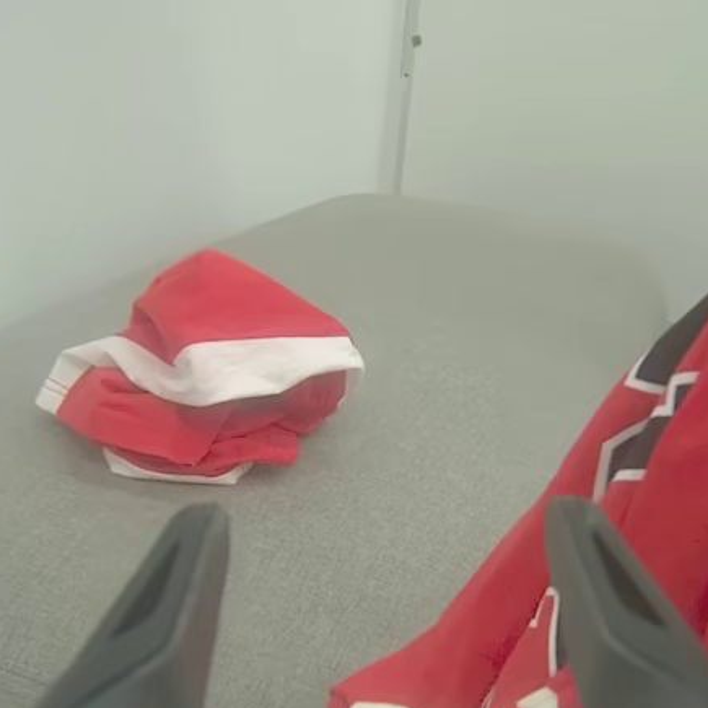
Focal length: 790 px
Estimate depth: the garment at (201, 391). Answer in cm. 39.7
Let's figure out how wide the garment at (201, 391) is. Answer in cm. 12.2
